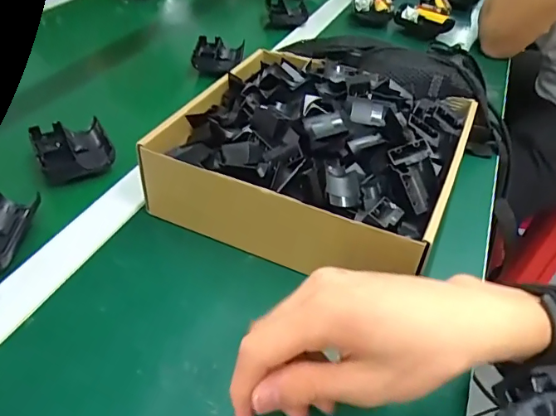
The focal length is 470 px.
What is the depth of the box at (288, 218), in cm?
43.9
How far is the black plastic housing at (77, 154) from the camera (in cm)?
46.7
